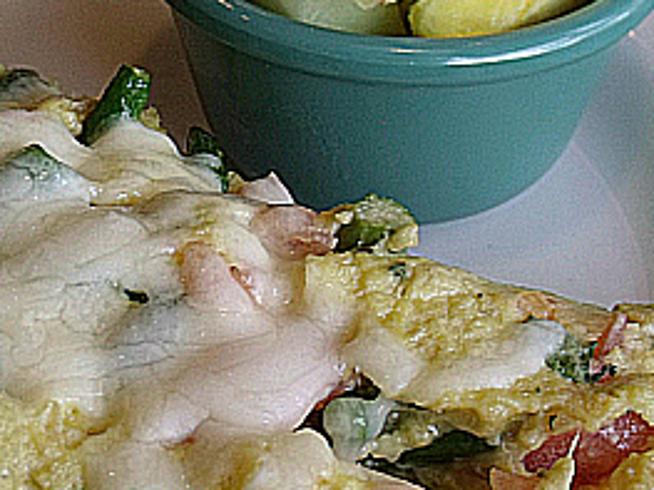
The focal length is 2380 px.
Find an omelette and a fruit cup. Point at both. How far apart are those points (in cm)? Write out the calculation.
Omelette: pixel (46, 371), depth ≈ 30.4 cm
Fruit cup: pixel (386, 85), depth ≈ 37.1 cm
Difference in the image plane ≈ 6.5 cm
Depth difference = 37.1 − 30.4 = 6.7 cm
Straight-line distance = √(difference in the image plane² + depth difference²) = √(6.5² + 6.7²) = 9.3 cm
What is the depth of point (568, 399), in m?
0.307
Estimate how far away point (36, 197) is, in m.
0.320
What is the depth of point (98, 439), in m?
0.300
